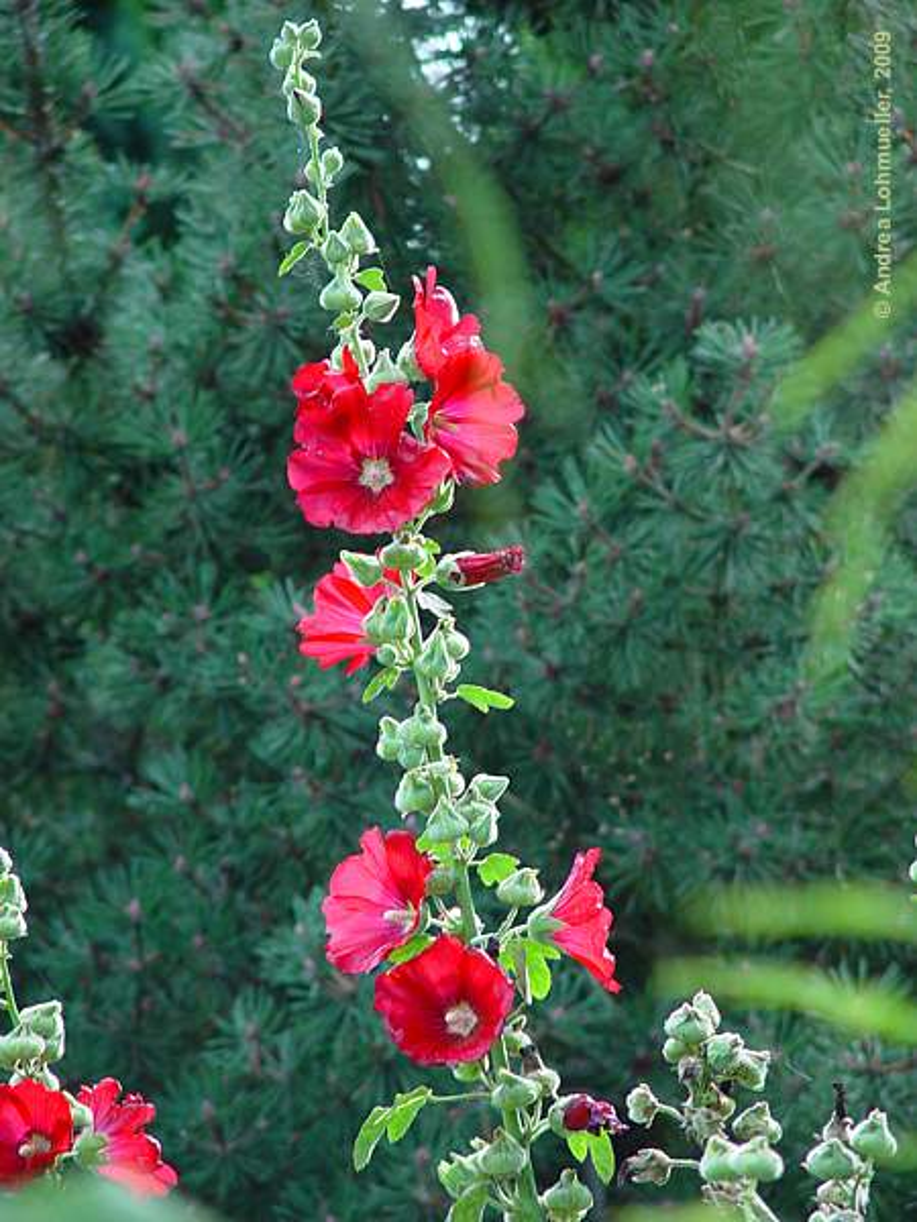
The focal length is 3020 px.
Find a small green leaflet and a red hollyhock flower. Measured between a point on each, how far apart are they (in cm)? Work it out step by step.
Small green leaflet: pixel (388, 1123), depth ≈ 173.6 cm
Red hollyhock flower: pixel (365, 465), depth ≈ 173.5 cm
Gap across the image ≈ 37.9 cm
Depth gap = 173.6 - 173.5 = 0.1 cm
Distance = sqrt(gap across the image^2 + depth gap^2) = sqrt(37.9^2 + 0.1^2) = 37.9 cm
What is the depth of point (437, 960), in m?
1.669
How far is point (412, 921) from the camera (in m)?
1.734
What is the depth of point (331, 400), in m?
1.746
